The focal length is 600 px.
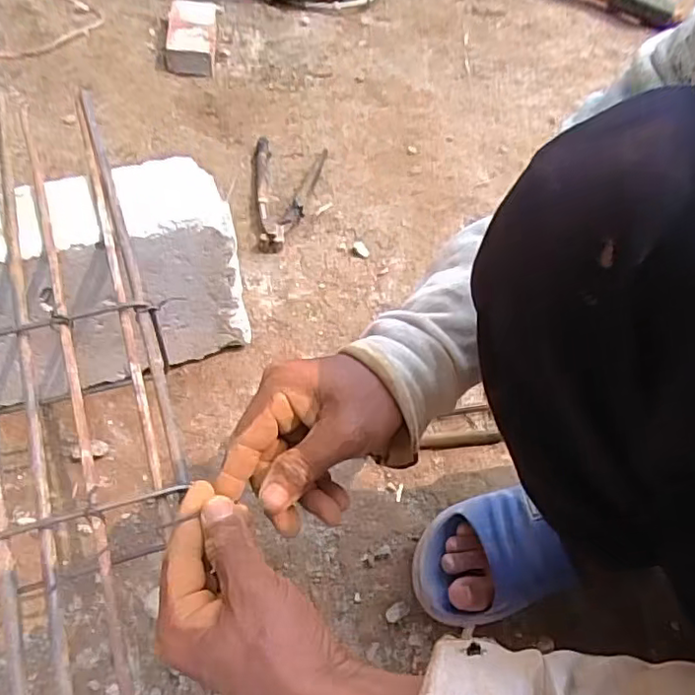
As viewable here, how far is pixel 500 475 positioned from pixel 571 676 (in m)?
0.364

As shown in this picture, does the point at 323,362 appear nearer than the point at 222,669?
No

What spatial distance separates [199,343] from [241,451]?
387mm

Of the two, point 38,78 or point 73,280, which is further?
point 38,78

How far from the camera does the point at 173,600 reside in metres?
0.279

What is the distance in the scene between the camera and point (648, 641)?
52.4 centimetres

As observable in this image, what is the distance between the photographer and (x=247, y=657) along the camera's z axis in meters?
0.251

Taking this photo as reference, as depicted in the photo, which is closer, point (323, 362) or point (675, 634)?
point (323, 362)

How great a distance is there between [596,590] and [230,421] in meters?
0.417

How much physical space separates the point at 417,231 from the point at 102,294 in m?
0.450

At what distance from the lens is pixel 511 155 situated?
1.000 meters

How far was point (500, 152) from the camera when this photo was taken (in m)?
1.004

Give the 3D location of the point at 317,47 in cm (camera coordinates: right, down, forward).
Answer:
(-5.5, -50.4, 116.7)

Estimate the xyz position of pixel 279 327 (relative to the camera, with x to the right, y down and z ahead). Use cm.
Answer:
(-8.7, -1.4, 76.8)

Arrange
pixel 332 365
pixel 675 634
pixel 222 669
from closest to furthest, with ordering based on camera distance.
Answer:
pixel 222 669 < pixel 332 365 < pixel 675 634

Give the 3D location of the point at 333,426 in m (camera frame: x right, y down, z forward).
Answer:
(-0.008, 0.048, 0.330)

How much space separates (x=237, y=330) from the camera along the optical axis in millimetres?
706

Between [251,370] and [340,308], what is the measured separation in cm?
14.9

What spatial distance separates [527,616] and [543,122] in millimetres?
838

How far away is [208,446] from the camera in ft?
2.118

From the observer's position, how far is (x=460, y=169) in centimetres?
98.2

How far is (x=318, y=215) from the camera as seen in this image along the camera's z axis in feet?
2.952

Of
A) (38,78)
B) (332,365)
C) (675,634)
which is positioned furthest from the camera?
(38,78)
